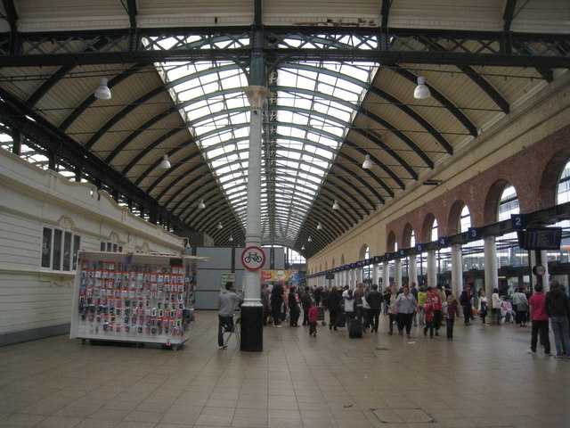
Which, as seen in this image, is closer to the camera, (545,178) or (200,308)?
(545,178)

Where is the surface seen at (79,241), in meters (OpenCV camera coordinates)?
(-6.54, 0.87, 14.78)

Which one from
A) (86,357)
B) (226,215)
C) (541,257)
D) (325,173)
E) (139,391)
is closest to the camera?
(139,391)

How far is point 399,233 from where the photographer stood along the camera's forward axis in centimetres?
2908

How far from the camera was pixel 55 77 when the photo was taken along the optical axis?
50.5 feet

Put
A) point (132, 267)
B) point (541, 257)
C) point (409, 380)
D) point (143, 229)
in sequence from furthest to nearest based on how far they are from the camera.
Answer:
1. point (143, 229)
2. point (541, 257)
3. point (132, 267)
4. point (409, 380)

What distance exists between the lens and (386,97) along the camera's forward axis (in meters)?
19.8

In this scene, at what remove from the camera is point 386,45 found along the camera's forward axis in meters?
12.0

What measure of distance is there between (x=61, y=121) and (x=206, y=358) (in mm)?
12990

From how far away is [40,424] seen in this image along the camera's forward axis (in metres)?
4.99

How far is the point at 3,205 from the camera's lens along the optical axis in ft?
34.2

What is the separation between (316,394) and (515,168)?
12976 mm

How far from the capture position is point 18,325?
11.0 meters

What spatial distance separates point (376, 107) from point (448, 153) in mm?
4012

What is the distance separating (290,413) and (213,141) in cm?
2428

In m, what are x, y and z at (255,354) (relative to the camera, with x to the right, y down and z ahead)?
(-0.66, 3.10, 10.25)

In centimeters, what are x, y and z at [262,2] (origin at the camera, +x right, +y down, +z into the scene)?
(-59, -552, 1212)

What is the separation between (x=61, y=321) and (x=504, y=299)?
16324 millimetres

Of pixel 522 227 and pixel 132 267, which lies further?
pixel 522 227

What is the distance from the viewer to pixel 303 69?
64.8 ft

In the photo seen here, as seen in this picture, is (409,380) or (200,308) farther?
(200,308)

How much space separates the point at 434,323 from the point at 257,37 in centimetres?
991

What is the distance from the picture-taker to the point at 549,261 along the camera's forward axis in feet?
64.4
